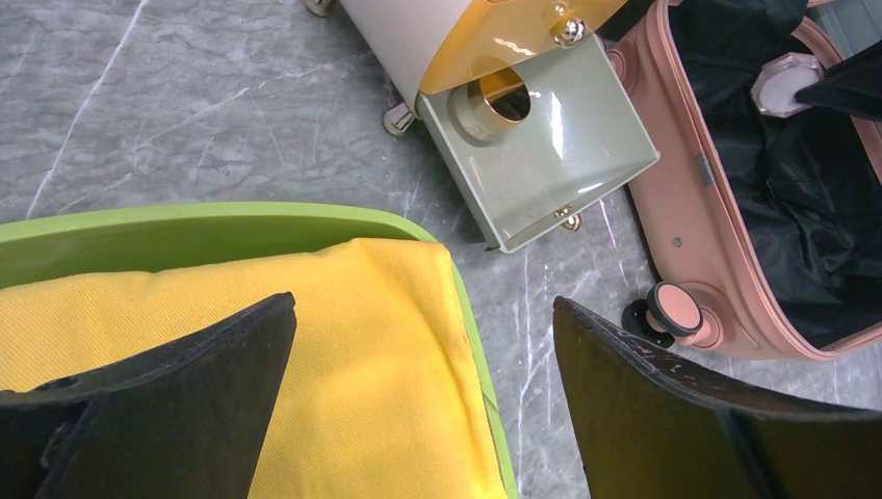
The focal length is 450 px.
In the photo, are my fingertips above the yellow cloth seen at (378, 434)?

Yes.

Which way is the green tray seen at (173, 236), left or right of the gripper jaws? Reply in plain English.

From what I can see, left.

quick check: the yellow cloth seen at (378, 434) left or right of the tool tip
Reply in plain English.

That's left.

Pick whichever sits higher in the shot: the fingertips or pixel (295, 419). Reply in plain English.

The fingertips are higher in the shot.

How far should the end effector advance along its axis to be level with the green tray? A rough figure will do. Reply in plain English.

It's 0.07 m.

